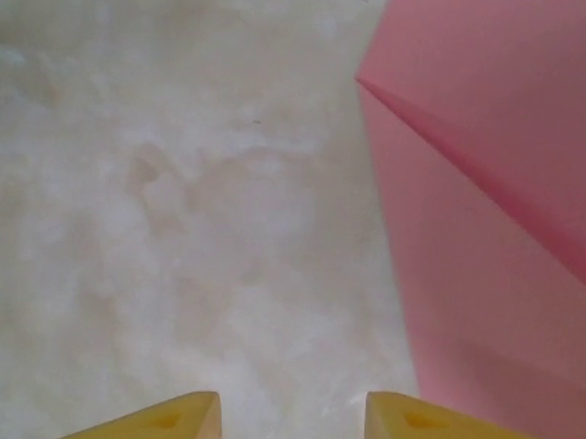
Input: Estimate depth: the surface at 543,426.
Output: approximately 12.3 centimeters
Input: I want to know how far the surface at 432,184 is from the camera.
Output: approximately 13.2 centimeters
Input: Distance of the surface at 331,78 from the lens?
Output: approximately 14.4 centimeters
Input: How far does the surface at 203,343 lie from the point of view of this shot?
Output: approximately 16.9 centimeters
Input: what depth is the surface at 137,123 at
Output: approximately 17.8 centimeters
